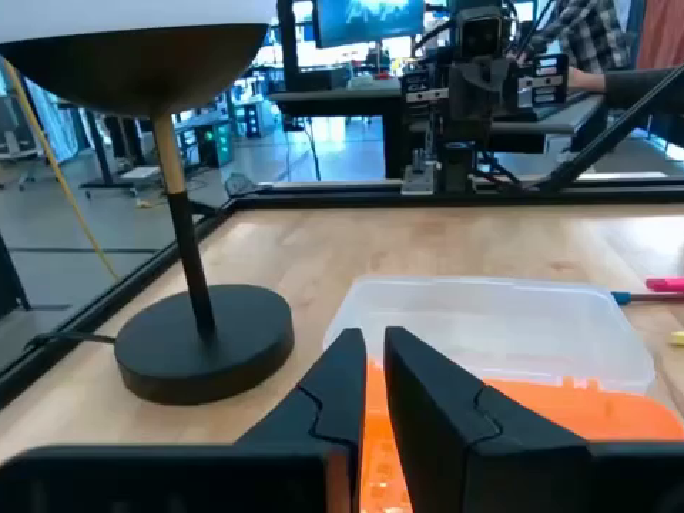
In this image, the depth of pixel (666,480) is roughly 3.7 cm.
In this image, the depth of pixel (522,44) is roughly 58.1 cm.
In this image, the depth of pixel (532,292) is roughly 39.4 cm.
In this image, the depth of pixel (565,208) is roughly 67.9 cm.
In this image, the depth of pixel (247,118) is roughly 533.1 cm.
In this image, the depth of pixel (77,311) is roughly 45.6 cm.
